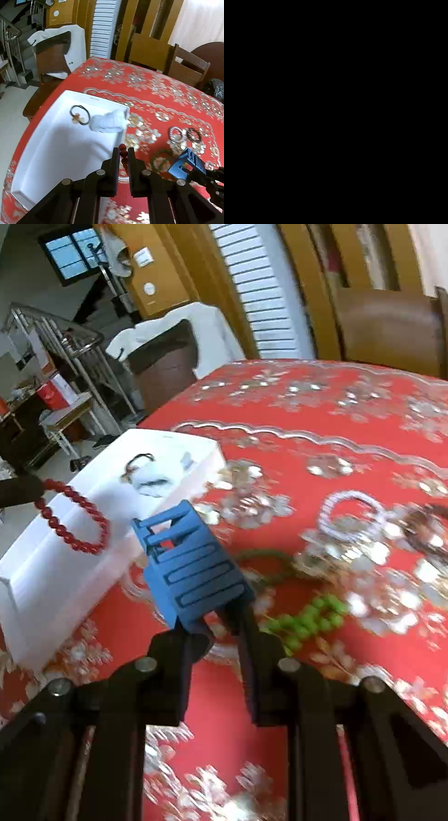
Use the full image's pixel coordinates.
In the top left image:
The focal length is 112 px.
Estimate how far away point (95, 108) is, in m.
0.325
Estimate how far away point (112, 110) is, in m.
0.329
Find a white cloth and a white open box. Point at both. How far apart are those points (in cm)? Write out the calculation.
White cloth: pixel (108, 122), depth ~ 25.6 cm
White open box: pixel (55, 145), depth ~ 23.3 cm
Offset across the image ~ 14.6 cm
Depth offset = 25.6 - 23.3 = 2.3 cm
Distance = sqrt(offset across the image**2 + depth offset**2) = sqrt(14.6**2 + 2.3**2) = 14.8 cm
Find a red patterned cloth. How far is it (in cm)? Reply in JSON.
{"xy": [160, 101], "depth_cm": 41.3}
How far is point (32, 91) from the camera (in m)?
1.278
